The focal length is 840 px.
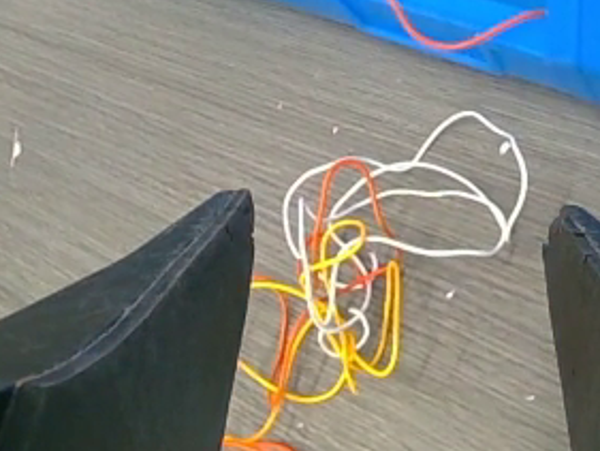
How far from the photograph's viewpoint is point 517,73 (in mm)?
299

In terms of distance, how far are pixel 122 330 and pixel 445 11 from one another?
230 millimetres

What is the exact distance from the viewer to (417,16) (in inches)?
11.91

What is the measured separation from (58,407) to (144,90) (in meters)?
0.377

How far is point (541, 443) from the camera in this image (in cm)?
28.9

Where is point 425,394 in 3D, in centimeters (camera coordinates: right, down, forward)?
(4.7, 6.2, 31.5)

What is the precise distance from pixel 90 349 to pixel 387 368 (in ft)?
0.815

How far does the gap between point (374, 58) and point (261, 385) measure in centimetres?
14.8

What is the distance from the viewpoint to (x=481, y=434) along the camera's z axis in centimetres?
30.0

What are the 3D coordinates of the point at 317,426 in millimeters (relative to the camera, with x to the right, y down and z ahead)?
(8, 76, 334)

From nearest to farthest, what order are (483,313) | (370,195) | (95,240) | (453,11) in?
(453,11)
(483,313)
(370,195)
(95,240)

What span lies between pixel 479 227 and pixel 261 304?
0.099m

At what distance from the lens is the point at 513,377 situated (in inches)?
11.80

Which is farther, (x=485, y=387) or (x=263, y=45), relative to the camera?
(x=263, y=45)

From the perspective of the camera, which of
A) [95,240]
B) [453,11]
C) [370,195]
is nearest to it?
[453,11]

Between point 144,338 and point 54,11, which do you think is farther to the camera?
point 54,11

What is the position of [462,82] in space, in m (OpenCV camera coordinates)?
(0.068, -0.060, 0.344)

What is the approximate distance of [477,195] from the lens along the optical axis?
1.053 ft

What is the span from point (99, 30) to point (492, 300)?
0.277m

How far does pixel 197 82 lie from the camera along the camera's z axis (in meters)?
0.421

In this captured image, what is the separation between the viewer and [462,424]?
305 mm

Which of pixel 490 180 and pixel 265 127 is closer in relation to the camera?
pixel 490 180

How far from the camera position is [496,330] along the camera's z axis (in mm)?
308
